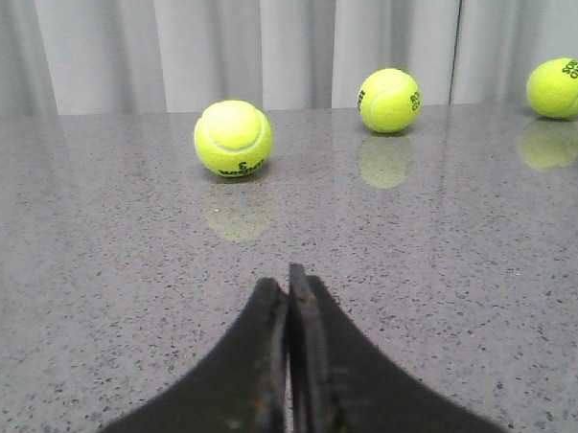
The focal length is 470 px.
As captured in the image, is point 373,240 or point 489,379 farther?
point 373,240

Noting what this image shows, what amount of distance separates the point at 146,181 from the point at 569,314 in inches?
13.05

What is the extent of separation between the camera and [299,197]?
37.4 centimetres

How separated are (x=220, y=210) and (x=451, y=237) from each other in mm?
167

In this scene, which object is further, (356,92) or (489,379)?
(356,92)

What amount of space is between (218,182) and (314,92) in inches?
11.46

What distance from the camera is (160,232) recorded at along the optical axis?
1.086 ft

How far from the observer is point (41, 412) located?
194 mm

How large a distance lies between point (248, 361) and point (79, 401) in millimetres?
154

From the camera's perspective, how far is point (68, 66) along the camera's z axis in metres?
0.634

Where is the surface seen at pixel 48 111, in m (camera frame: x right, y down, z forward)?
(-0.345, -0.151, 0.674)

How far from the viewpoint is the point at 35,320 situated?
248 millimetres

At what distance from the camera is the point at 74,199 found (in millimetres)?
389

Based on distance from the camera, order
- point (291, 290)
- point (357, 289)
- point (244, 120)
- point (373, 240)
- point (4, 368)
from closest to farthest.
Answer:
point (291, 290)
point (4, 368)
point (357, 289)
point (373, 240)
point (244, 120)

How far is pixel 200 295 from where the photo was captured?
0.262 m

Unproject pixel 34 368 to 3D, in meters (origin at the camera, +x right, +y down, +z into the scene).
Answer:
(-0.116, 0.069, 0.217)

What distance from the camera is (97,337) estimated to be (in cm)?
23.4

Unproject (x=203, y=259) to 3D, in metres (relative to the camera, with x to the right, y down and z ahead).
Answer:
(-0.054, 0.027, 0.296)

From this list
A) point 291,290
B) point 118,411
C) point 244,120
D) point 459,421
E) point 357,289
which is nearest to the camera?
point 459,421

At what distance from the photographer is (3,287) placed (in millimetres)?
276

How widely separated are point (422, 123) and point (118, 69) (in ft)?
1.356

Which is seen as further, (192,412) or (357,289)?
(357,289)

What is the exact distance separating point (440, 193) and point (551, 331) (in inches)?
6.45
